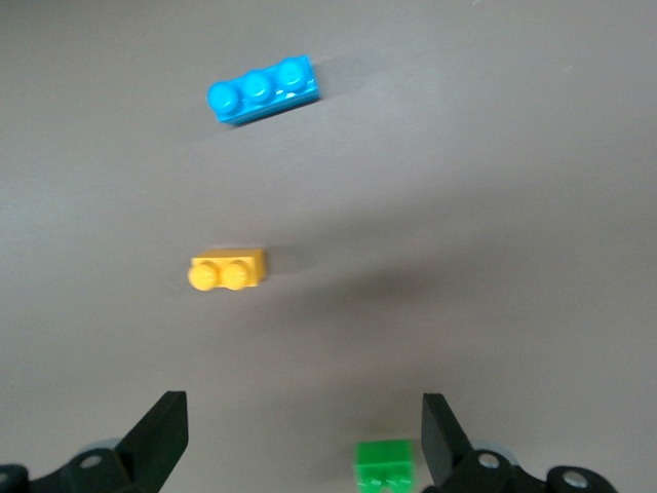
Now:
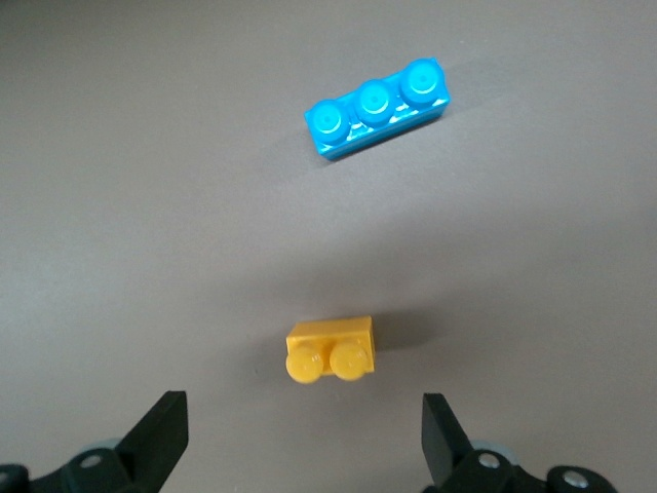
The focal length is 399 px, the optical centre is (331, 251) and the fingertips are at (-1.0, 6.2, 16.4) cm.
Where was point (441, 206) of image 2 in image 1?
[317, 168]
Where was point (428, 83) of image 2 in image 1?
[293, 77]
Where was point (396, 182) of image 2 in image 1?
[283, 147]
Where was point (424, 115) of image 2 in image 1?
[301, 98]
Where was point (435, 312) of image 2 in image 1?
[312, 249]
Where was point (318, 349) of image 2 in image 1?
[214, 268]
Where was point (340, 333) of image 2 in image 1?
[232, 258]
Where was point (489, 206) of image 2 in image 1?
[352, 171]
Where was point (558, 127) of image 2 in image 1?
[406, 115]
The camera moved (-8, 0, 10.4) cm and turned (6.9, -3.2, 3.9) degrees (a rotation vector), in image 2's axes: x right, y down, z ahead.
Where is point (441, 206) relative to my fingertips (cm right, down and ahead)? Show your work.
Match in image 1: (317, 168)
Lens distortion: small
With the camera's turn undone = (317, 168) rotated by (-6.9, 3.2, -3.9) degrees = (335, 218)
Parallax in x = 335 − 441 = -106 px
Pixels from centre = 335 − 331 = 4 px
Depth = (focal length × move right − pixels from centre × move ahead) / parallax = (399 × (-8) − 4 × 10.4) / (-106) = (-3192 − 41.6) / (-106) = -3233.6 / (-106) = 30.5 cm
Right of the camera = (x − centre x) × depth / focal length = (441 − 331) × 30.5 / 399 = 8.4 cm
Down from the camera = (y − centre y) × depth / focal length = (206 − 251) × 30.5 / 399 = -3.4 cm
From the fingertips = (right, down, depth) − fingertips = (8.4, -3.4, 30.5) − (-1.0, 6.2, 16.4) = (9.4, -9.6, 14.1) cm
Between the fingers? no
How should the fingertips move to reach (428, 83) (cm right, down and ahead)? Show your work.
Match in image 1: (293, 77)
Lens distortion: small
With the camera's turn undone = (293, 77) rotated by (-6.9, 3.2, -3.9) degrees = (307, 134)
Parallax in x = 307 − 428 = -121 px
Pixels from centre = 307 − 331 = -24 px
Depth = (focal length × move right − pixels from centre × move ahead) / parallax = (399 × (-8) − (-24) × 10.4) / (-121) = (-3192 − (-249.6)) / (-121) = -2942.4 / (-121) = 24.3 cm
Right of the camera = (x − centre x) × depth / focal length = (428 − 331) × 24.3 / 399 = 5.9 cm
Down from the camera = (y − centre y) × depth / focal length = (83 − 251) × 24.3 / 399 = -10.2 cm
From the fingertips = (right, down, depth) − fingertips = (5.9, -10.2, 24.3) − (-1.0, 6.2, 16.4) = (6.9, -16.4, 7.9) cm
Between the fingers? no
